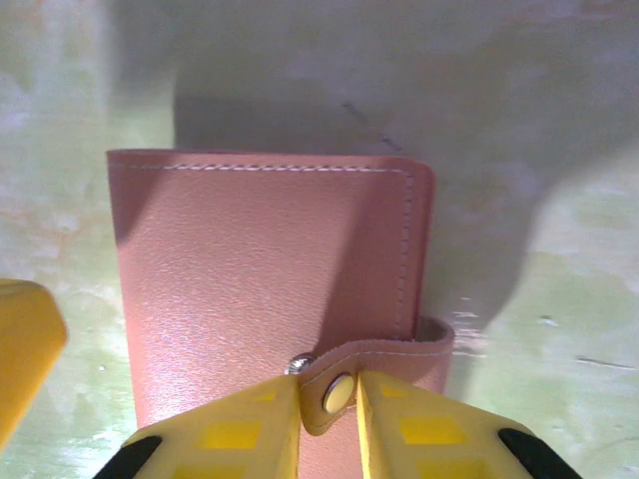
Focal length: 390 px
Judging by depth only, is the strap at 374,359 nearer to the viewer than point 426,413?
No
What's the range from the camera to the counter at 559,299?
10.3 cm
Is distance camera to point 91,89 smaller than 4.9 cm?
No
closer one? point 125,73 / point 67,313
Point 125,73
